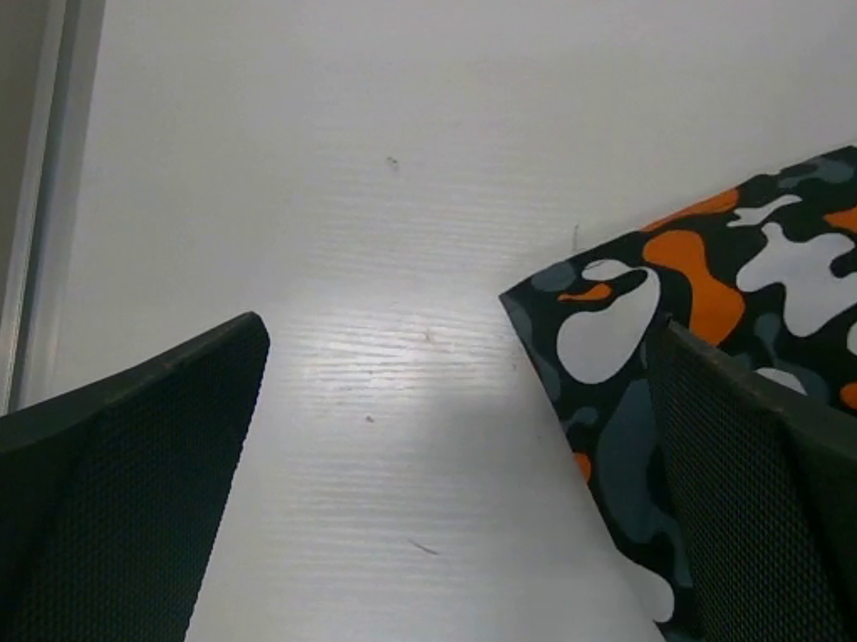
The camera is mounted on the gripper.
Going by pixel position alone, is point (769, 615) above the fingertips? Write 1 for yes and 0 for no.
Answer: 0.
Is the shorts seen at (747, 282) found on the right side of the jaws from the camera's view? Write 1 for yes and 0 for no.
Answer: 1
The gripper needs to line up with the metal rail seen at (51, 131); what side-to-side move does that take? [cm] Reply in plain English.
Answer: The TCP must translate sideways to align with the metal rail seen at (51, 131), by 21.3 cm left.
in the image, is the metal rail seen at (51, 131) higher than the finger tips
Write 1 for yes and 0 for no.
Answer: 1.
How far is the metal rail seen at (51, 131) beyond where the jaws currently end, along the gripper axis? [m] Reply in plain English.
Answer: To be level with the metal rail seen at (51, 131), the gripper must still advance 0.176 m.
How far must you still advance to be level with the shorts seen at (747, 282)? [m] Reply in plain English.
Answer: The fingertips would come level with the shorts seen at (747, 282) after a forward move of 0.078 m.
